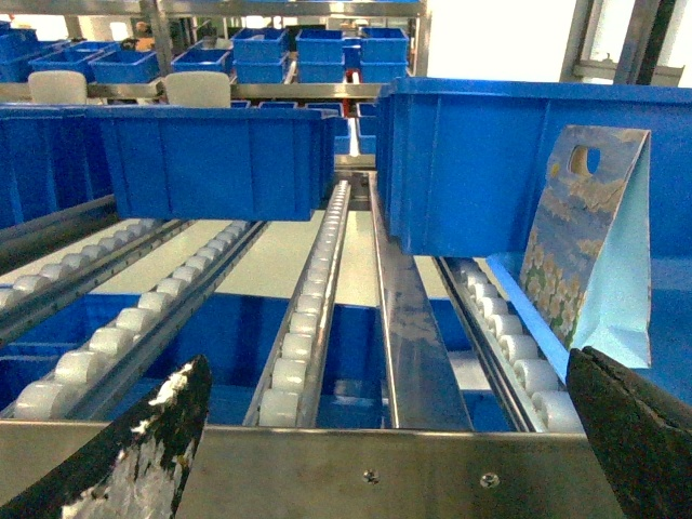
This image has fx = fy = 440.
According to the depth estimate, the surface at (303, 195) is 27 inches from the camera.
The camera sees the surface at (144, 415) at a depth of 3 inches.
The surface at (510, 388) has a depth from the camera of 12 inches.
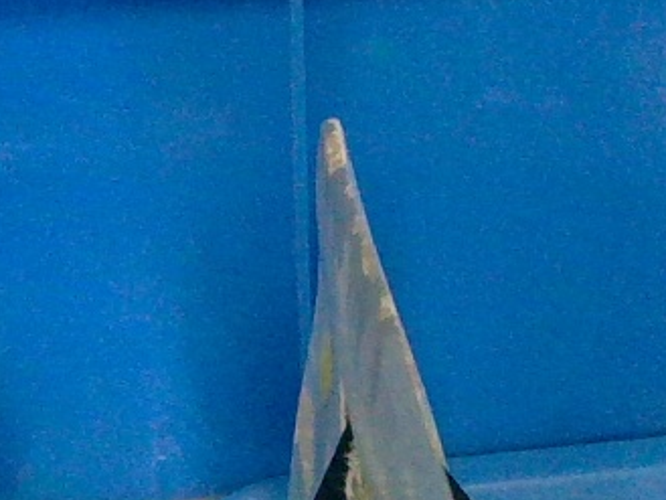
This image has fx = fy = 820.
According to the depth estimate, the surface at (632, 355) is 10 inches from the camera.
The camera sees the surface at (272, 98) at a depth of 7 inches.
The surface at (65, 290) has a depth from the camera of 8 inches.
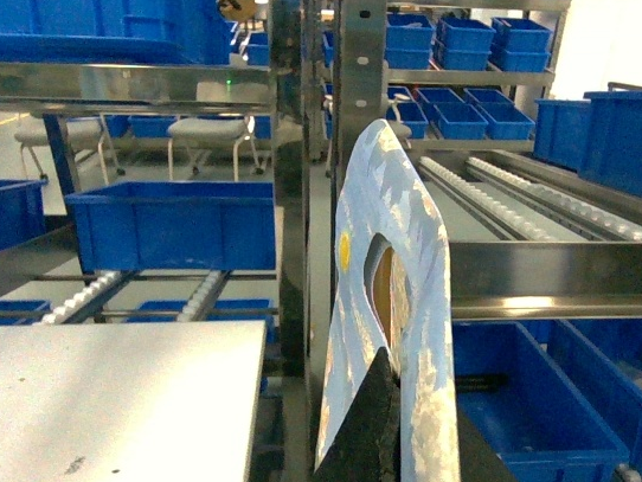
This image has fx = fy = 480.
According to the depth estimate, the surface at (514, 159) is 49 inches from the camera.
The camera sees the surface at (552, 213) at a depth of 34 inches.
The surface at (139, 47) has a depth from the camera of 21 inches.
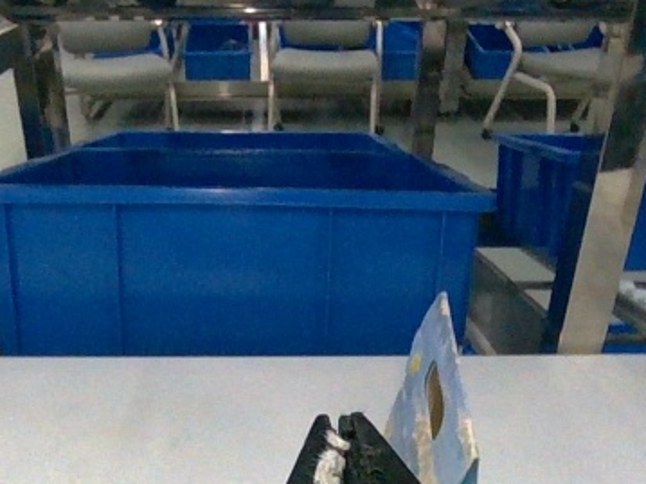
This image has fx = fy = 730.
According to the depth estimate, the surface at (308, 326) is 26 inches from the camera.
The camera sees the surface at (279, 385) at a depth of 22 inches.
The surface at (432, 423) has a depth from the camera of 13 inches.
